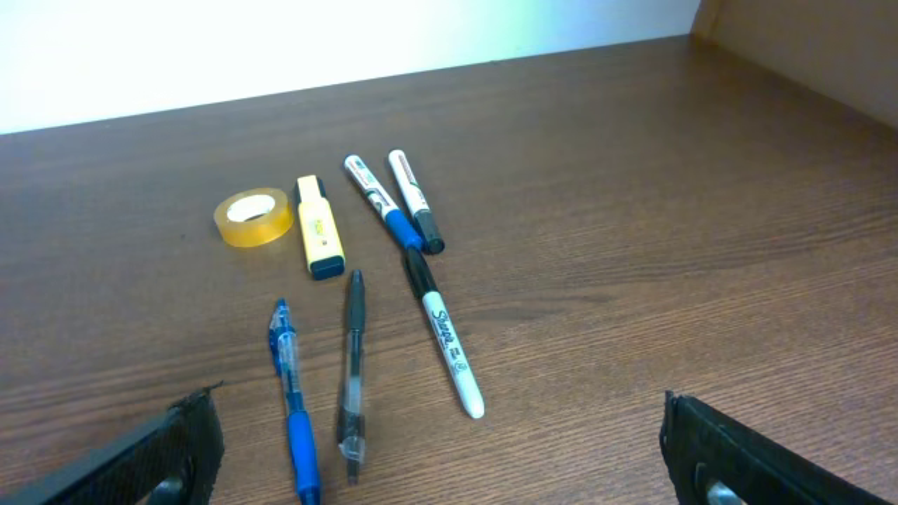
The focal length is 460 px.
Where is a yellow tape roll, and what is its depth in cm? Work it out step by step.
Location: (254, 216)
Edges: (219, 229), (286, 206)
Size in the image = sqrt((286 - 219)**2 + (229 - 206)**2) = 71 px
Actual size ~ 5.3 cm
Depth = focal length * actual size / size in the image = 460 * 5.3 / 71 = 34.3 cm
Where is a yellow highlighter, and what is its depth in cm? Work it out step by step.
Location: (326, 258)
Edges: (301, 231), (334, 222)
Size in the image = sqrt((334 - 301)**2 + (231 - 222)**2) = 34 px
Actual size ~ 2.5 cm
Depth = focal length * actual size / size in the image = 460 * 2.5 / 34 = 33.8 cm
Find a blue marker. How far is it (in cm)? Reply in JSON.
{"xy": [397, 223], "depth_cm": 34.4}
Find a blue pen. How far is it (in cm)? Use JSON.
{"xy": [282, 334], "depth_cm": 27.8}
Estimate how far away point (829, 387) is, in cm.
24.6
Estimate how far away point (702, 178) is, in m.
0.396
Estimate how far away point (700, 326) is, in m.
0.281
